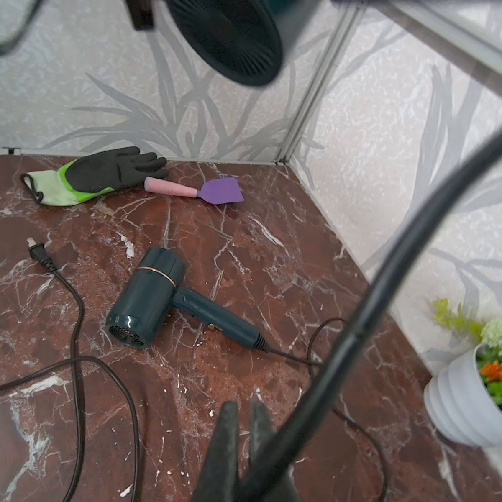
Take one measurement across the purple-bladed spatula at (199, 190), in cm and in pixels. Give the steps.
Physical size ≈ 19.5 cm
Endpoints: (146, 190), (241, 191)
Apparent size = √((241 − 146)² + (191 − 190)²) = 95 px
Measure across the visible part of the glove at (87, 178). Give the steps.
Physical size ≈ 23.8 cm
Endpoints: (30, 194), (163, 157)
Apparent size = √((163 − 30)² + (194 − 157)²) = 138 px
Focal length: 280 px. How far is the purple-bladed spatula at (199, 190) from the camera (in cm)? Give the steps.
Depth = focal length × physical size ÷ apparent size = 280 × 19.5 ÷ 95 = 57.5 cm
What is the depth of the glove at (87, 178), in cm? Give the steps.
Depth = focal length × physical size ÷ apparent size = 280 × 23.8 ÷ 138 = 48.3 cm
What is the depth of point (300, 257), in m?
0.588
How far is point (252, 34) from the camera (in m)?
0.126
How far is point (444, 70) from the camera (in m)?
0.485
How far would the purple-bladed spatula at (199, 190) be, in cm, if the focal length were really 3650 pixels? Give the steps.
Depth = focal length × physical size ÷ apparent size = 3650 × 19.5 ÷ 95 = 749.2 cm
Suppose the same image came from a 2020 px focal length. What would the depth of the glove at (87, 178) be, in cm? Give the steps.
Depth = focal length × physical size ÷ apparent size = 2020 × 23.8 ÷ 138 = 348.4 cm
